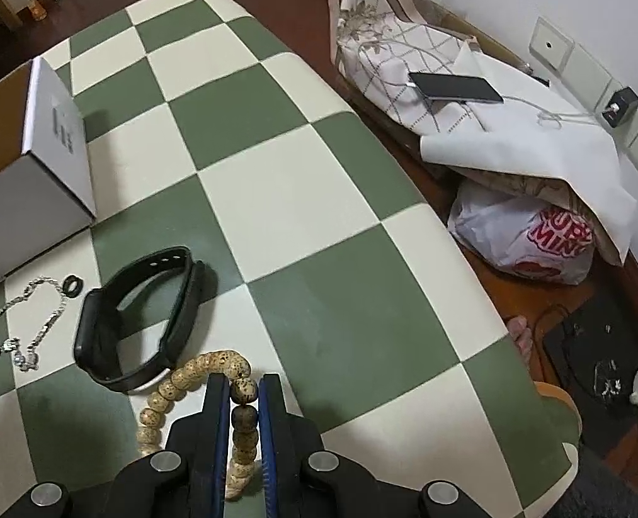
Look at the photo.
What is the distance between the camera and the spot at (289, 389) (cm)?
16.1 centimeters
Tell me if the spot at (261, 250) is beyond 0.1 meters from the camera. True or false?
True
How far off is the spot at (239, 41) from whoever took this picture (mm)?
271 millimeters
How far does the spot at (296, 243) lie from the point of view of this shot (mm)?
191 millimeters
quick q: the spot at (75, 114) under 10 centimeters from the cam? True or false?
False
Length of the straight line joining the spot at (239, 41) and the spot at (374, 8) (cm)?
47.7 centimeters
